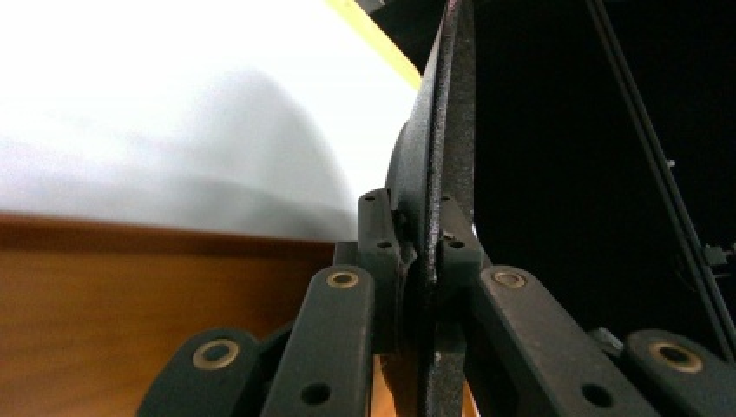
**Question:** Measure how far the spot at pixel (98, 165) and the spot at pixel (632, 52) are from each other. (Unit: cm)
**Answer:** 146.2 cm

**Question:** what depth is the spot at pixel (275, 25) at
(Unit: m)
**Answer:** 0.264 m

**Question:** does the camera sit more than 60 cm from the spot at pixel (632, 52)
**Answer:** Yes

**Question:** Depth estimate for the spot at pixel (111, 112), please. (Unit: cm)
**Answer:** 14.6 cm

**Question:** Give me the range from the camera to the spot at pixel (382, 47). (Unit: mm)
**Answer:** 505 mm

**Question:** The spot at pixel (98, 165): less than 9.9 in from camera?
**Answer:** Yes

